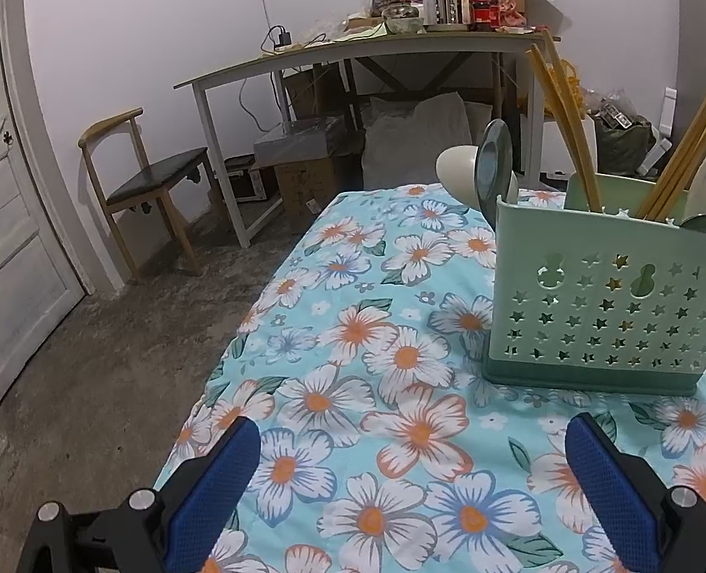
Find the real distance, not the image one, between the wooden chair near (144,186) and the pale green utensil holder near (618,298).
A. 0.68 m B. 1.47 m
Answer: B.
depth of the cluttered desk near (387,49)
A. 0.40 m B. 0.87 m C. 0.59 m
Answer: B.
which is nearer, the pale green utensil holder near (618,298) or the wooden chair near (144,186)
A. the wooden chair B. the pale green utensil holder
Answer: B.
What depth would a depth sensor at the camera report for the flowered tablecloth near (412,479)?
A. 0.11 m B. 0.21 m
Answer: B.
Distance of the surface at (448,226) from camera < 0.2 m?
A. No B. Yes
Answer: A.
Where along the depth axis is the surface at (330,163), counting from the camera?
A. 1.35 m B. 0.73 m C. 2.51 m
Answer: A.
